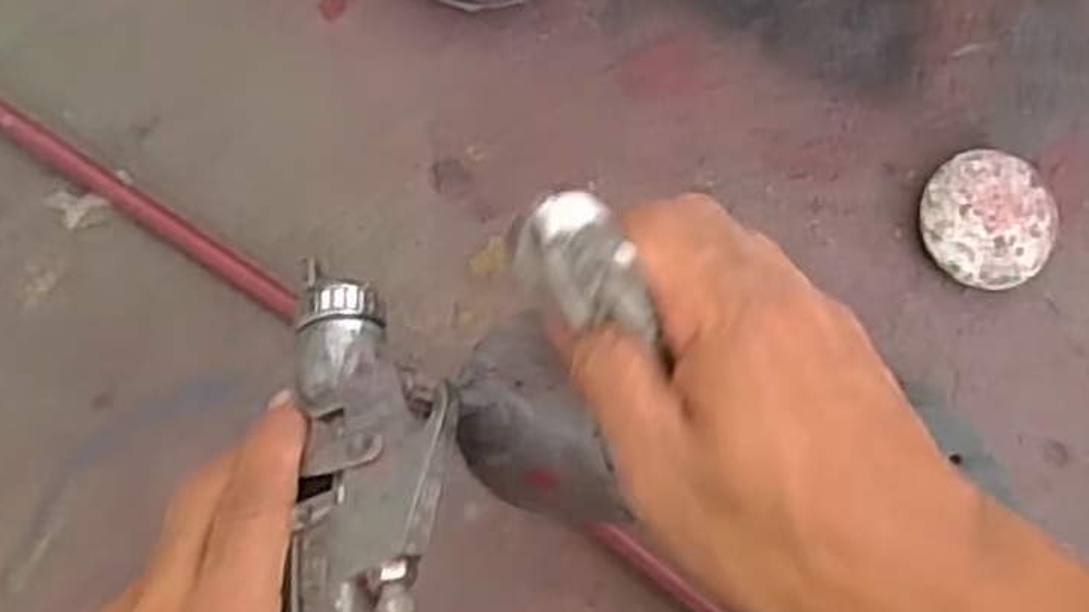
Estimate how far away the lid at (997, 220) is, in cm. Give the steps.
Endpoints: (988, 148), (988, 292)
Actual size ≈ 8.1 cm
Apparent size = 292 - 148 = 144 px
Focal length ≈ 1010 px
Distance = focal length × actual size / apparent size = 1010 × 8.1 / 144 = 56.8 cm
